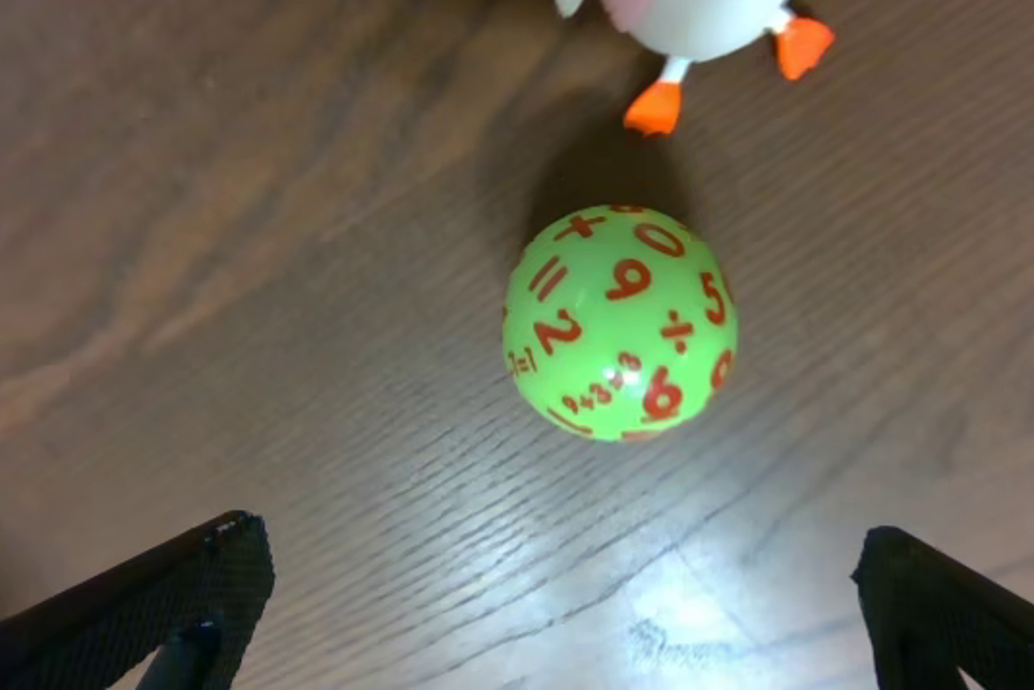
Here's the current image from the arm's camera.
What's the grasp width for the green ball, in centimeters? Roughly is fine. Number only.
6

